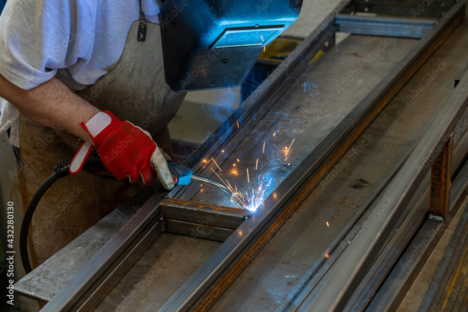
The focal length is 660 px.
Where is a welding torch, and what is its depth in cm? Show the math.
Pixel: (190, 176)
Opposite edges: (167, 166), (247, 203)
Apparent size = √((247 - 167)² + (203 - 166)²) = 88 px
Actual size ≈ 23.5 cm
Distance = focal length · actual size / apparent size = 660 · 23.5 / 88 = 176.2 cm
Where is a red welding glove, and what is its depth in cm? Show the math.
Pixel: (123, 150)
Opposite edges: (80, 124), (173, 180)
Apparent size = √((173 - 80)² + (180 - 124)²) = 109 px
Actual size ≈ 28.5 cm
Distance = focal length · actual size / apparent size = 660 · 28.5 / 109 = 172.6 cm
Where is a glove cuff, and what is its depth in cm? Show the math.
Pixel: (100, 126)
Opposite edges: (89, 135), (113, 115)
Apparent size = √((113 - 89)² + (135 - 115)²) = 31 px
Actual size ≈ 8.3 cm
Distance = focal length · actual size / apparent size = 660 · 8.3 / 31 = 176.7 cm
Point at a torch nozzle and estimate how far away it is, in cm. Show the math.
Pixel: (221, 186)
Opposite edges: (192, 174), (248, 205)
Apparent size = √((248 - 192)² + (205 - 174)²) = 64 px
Actual size ≈ 17.5 cm
Distance = focal length · actual size / apparent size = 660 · 17.5 / 64 = 180.5 cm
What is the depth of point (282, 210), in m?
1.710
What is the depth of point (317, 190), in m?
1.826
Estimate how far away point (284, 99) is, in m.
2.260
